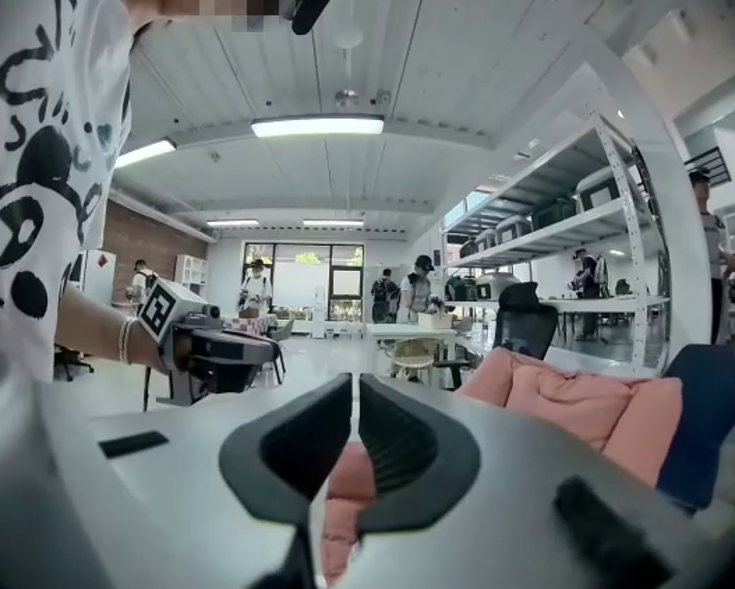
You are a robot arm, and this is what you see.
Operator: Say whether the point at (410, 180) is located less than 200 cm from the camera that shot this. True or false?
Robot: false
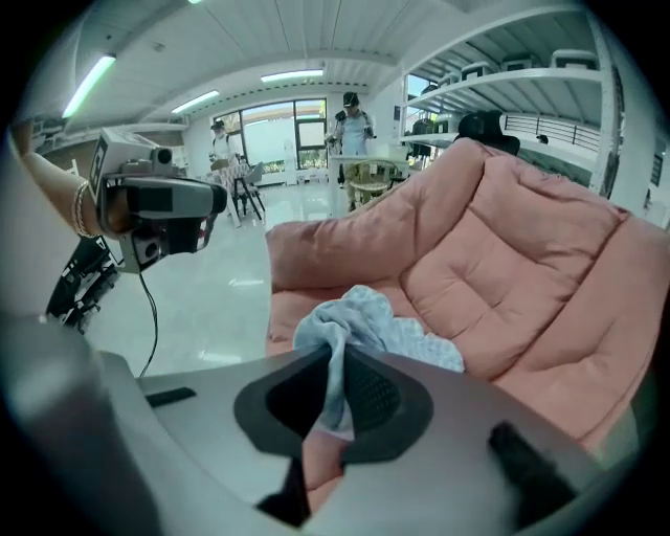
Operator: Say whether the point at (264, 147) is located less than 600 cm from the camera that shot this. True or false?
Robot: true
